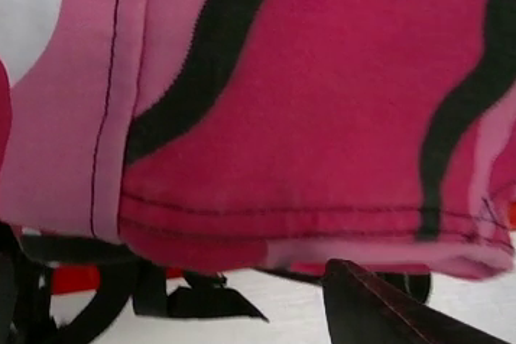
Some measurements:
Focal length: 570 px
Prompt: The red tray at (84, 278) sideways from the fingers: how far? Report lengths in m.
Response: 0.043 m left

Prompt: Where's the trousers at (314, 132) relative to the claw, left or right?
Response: right

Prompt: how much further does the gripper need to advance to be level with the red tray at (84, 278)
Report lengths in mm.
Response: approximately 61 mm

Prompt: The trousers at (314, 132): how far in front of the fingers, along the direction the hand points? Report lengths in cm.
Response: approximately 2.6 cm

